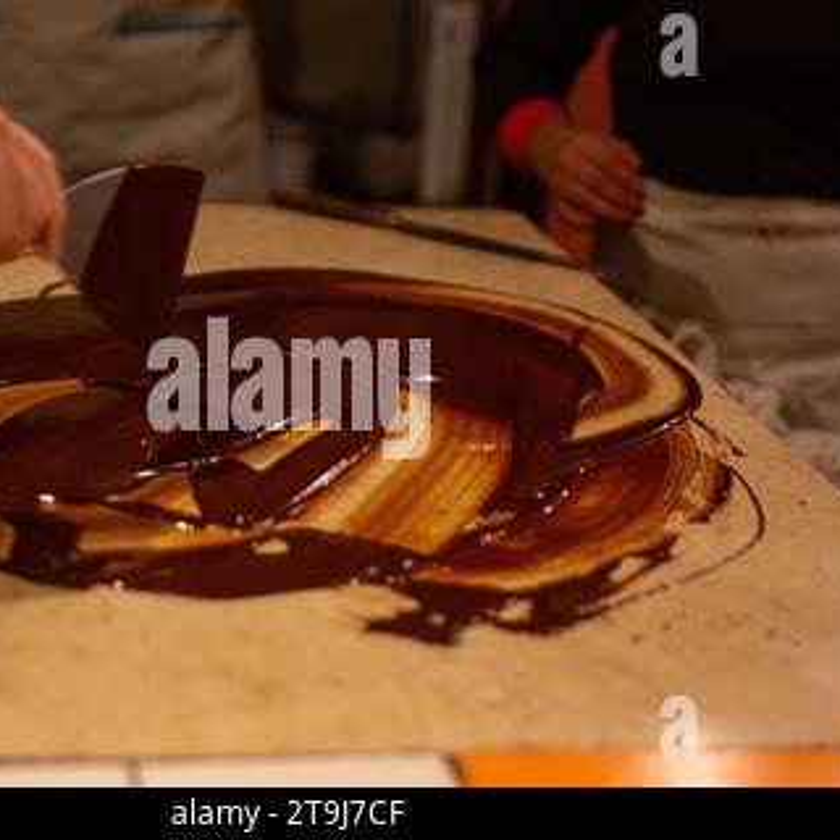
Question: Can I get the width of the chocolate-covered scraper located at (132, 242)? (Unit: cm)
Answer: Approximately 10.2 cm.

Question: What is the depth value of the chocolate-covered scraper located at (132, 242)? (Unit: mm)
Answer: Approximately 1286 mm.

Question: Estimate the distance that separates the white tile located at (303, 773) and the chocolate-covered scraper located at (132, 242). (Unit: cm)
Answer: Approximately 41.2 cm.

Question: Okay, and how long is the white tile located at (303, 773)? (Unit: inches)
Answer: Approximately 5.8 in.

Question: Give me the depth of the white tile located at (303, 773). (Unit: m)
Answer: Approximately 0.997 m.

